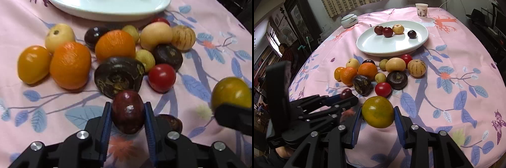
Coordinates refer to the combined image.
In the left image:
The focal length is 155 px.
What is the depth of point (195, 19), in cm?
30.4
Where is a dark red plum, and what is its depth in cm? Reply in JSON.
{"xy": [127, 115], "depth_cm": 10.1}
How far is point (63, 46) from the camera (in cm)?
13.9
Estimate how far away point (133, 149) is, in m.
0.121
